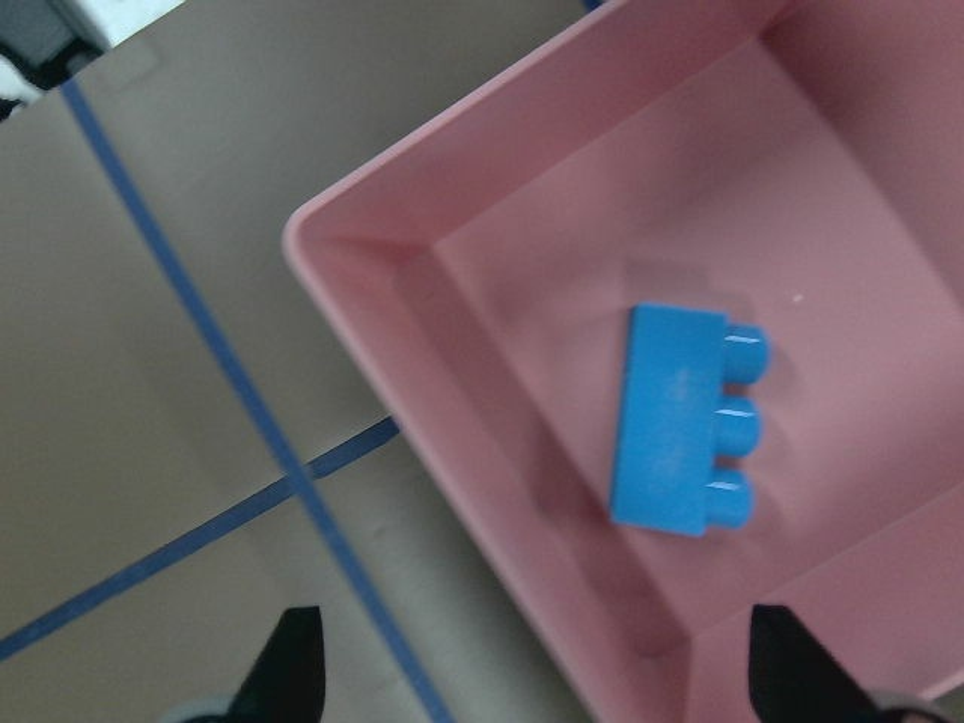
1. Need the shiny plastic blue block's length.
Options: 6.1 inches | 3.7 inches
3.7 inches
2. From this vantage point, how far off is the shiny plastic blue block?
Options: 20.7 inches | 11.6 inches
11.6 inches
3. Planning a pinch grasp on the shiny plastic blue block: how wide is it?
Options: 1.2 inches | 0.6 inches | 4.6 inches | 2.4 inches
2.4 inches
